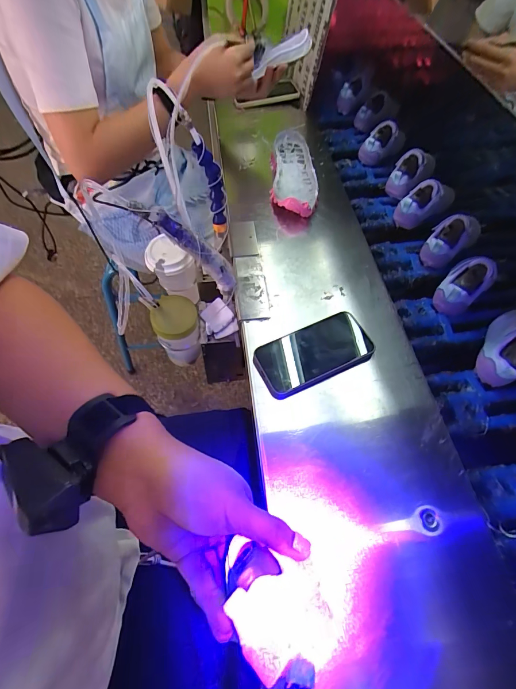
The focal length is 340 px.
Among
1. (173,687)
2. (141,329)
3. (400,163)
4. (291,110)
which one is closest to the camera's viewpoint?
(173,687)

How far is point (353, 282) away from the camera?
1.838 feet

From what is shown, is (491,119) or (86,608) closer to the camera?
(86,608)

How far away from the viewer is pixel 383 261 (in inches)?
25.37

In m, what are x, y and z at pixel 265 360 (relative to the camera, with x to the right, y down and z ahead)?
(0.011, 0.023, 0.467)

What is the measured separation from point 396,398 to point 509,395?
0.642 feet

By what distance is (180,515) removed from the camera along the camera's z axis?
229 millimetres

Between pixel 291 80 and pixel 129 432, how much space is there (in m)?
1.030

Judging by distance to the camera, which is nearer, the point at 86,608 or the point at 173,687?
the point at 86,608

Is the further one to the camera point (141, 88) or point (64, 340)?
point (141, 88)

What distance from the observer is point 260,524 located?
0.765ft

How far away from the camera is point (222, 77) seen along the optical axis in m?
0.551

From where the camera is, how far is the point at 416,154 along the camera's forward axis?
27.47 inches

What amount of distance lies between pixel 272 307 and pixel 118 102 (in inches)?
20.02

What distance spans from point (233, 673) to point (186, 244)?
543 millimetres

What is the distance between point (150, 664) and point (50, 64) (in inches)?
33.14

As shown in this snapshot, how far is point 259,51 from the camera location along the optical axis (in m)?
0.634

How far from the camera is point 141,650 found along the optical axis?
0.423 metres

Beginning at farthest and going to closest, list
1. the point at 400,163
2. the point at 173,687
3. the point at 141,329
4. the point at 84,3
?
1. the point at 141,329
2. the point at 400,163
3. the point at 84,3
4. the point at 173,687

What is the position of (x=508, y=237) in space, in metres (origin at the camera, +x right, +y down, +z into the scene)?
(0.506, -0.215, 0.680)

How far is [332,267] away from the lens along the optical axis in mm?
581

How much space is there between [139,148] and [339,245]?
1.229 ft

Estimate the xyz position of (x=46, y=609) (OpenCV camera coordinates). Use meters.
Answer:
(-0.163, 0.204, 0.259)
